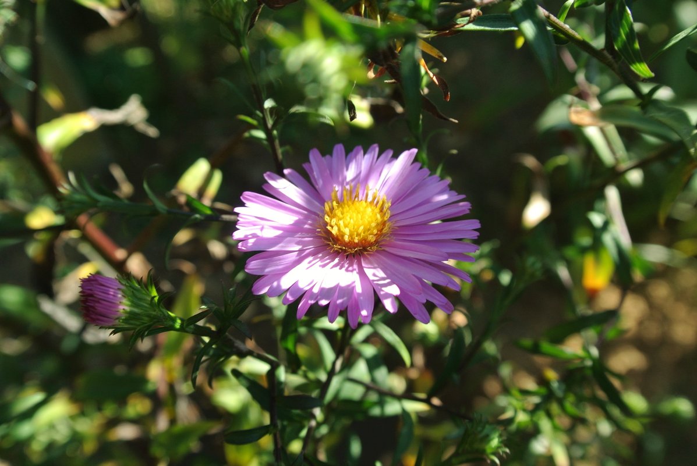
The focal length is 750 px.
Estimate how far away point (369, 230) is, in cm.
13.3
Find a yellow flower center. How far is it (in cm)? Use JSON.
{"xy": [356, 220], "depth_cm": 13.1}
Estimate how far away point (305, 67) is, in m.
0.095
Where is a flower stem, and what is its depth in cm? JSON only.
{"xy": [326, 385], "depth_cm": 13.5}
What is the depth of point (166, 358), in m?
0.199
